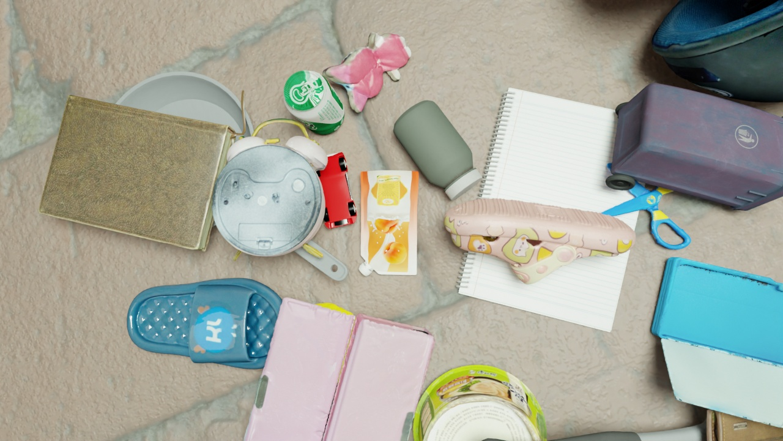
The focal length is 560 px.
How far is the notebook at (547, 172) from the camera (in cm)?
64.0
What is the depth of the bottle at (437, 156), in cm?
63.6
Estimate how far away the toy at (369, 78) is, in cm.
66.5
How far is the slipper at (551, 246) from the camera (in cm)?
59.8
